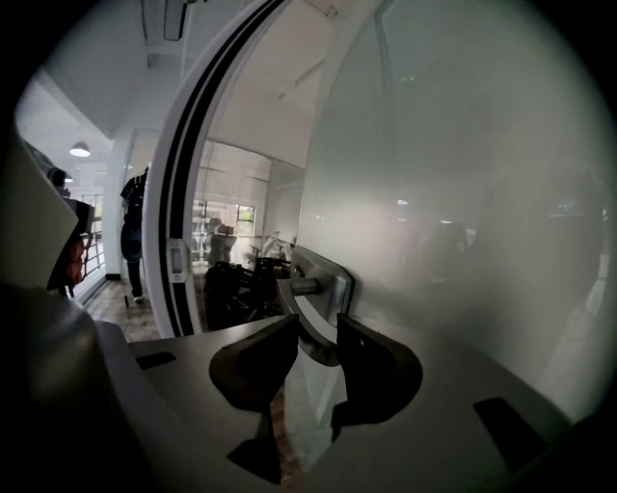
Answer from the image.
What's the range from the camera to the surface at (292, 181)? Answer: about 294.6 cm
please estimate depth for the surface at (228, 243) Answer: about 256.5 cm
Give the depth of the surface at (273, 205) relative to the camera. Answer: about 288.1 cm
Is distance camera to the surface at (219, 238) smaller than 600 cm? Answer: yes
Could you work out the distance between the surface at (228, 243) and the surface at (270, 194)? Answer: about 126.2 cm
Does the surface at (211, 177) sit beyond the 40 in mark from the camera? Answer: yes
